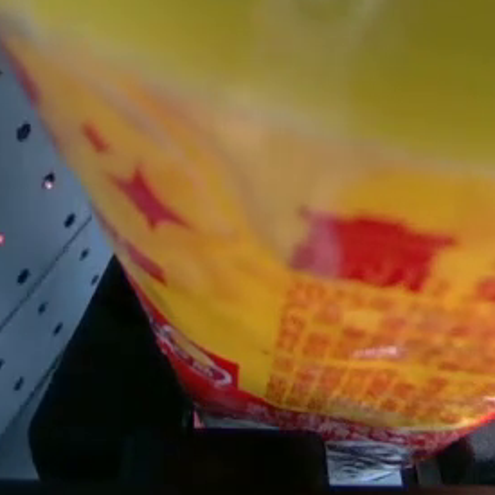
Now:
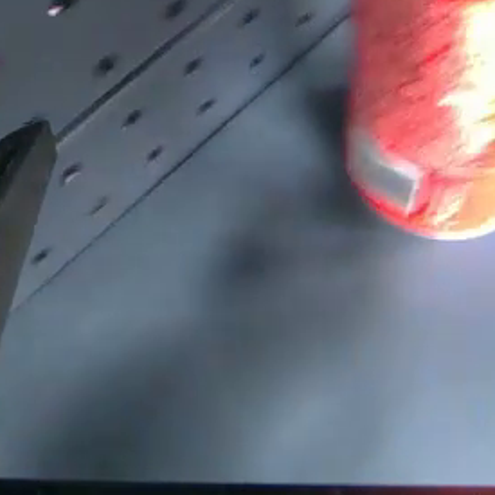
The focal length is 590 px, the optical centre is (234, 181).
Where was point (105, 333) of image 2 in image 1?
out of view
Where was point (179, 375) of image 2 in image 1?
out of view
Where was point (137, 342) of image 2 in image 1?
out of view
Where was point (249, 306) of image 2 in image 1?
out of view
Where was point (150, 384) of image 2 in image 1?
out of view
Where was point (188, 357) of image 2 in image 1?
out of view
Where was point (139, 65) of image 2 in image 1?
out of view
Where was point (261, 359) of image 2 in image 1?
out of view
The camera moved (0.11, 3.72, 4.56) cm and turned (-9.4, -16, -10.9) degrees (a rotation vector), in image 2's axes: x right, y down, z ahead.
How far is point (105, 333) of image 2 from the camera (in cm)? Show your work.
In image 1: out of view, so can't triangulate
Estimated depth ≈ 18.8 cm
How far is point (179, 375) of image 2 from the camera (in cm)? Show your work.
In image 1: out of view, so can't triangulate
Estimated depth ≈ 17.9 cm
